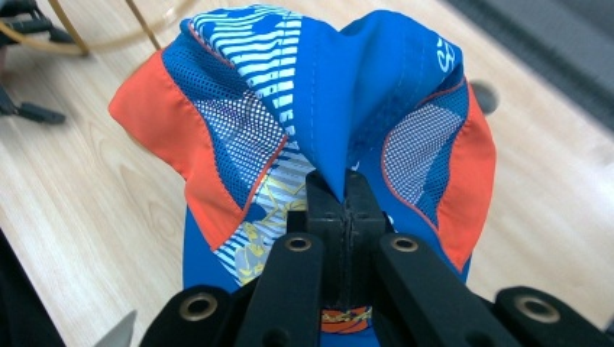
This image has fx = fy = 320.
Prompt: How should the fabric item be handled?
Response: Grip a fold of the fabric gently and lift it slowly so the mesh panels don't snag or tear.

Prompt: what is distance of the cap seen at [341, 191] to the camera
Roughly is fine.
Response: ~4 in

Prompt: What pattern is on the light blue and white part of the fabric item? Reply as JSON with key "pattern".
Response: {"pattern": "stripes"}

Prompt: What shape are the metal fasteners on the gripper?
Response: The metal fasteners on the gripper are round.

